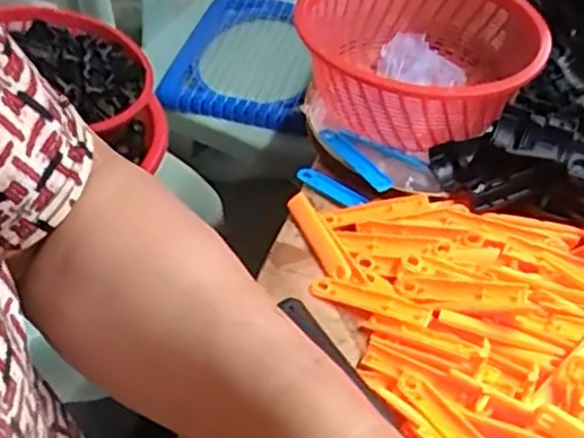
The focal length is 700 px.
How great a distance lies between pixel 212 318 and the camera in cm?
28.1

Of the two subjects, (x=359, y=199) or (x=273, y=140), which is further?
(x=273, y=140)

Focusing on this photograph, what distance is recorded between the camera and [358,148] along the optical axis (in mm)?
509

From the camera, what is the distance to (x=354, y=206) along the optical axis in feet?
1.579

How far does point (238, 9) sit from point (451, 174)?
2.677ft

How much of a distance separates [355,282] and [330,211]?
0.066m

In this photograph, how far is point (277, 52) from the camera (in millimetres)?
1219

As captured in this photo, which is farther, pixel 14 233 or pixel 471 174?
pixel 471 174

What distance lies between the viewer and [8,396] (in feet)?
0.813

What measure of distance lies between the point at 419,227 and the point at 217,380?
0.229 meters

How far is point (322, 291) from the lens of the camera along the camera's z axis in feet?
1.416

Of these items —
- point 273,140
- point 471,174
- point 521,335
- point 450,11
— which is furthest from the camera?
point 273,140

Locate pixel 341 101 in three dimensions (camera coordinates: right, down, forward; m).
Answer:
(0.036, -0.084, 0.503)

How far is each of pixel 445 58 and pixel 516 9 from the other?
7.3 cm

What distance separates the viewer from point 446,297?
0.413 meters

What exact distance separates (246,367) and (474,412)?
15.0cm

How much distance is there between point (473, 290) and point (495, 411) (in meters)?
0.081

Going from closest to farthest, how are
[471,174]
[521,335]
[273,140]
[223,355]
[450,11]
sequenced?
[223,355] < [521,335] < [471,174] < [450,11] < [273,140]

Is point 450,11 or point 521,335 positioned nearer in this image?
point 521,335

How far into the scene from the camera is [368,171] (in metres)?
0.491

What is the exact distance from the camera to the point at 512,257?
1.435 ft

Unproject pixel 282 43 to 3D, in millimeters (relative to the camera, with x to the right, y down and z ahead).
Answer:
(-13, -300, 1210)

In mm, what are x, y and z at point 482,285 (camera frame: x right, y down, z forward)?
(115, 40, 412)
